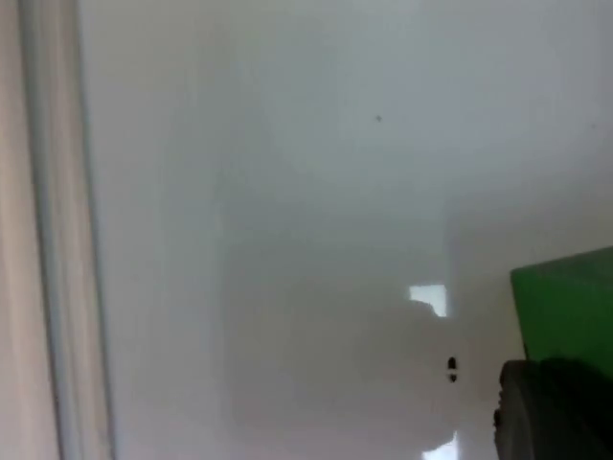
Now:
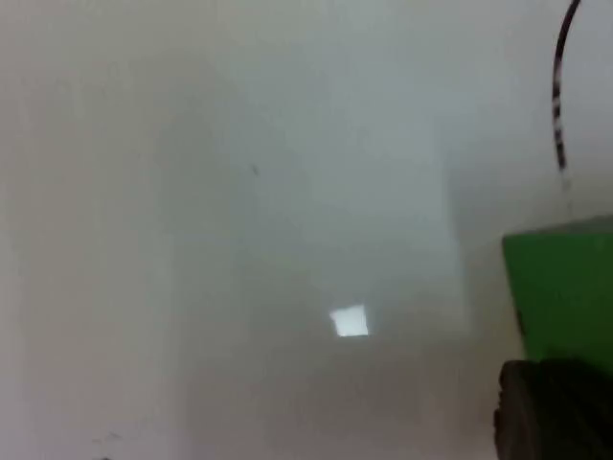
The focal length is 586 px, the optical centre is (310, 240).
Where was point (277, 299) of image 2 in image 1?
out of view
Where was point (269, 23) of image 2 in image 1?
out of view
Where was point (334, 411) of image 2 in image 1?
out of view
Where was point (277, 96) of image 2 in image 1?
out of view
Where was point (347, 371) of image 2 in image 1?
out of view
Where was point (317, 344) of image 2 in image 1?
out of view
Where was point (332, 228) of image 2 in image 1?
out of view
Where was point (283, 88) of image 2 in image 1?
out of view
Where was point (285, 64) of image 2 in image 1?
out of view
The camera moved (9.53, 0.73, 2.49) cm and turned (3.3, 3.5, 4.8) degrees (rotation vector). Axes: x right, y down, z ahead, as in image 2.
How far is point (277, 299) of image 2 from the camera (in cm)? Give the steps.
Match in image 1: out of view, so can't triangulate
Depth by eye ≈ 13.2 cm
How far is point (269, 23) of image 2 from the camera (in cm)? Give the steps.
Match in image 1: out of view, so can't triangulate
Depth by eye ≈ 13.8 cm
